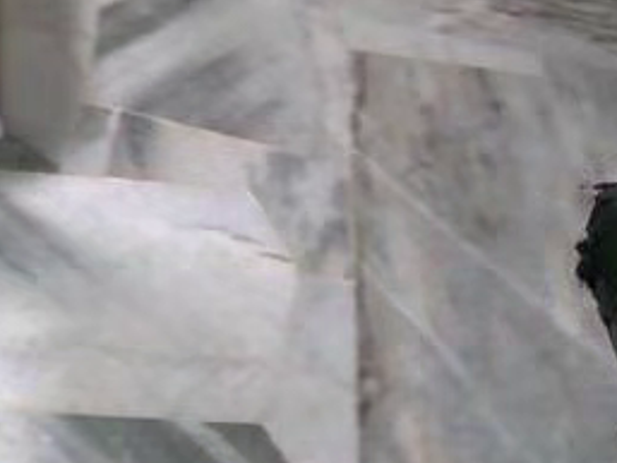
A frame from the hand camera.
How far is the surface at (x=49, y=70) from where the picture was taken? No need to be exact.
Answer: approximately 1.2 meters
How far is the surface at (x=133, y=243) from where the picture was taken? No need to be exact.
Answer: approximately 1.1 meters
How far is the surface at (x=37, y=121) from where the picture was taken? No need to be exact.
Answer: approximately 1.1 meters
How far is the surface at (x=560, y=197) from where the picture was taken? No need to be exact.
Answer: approximately 1.3 meters
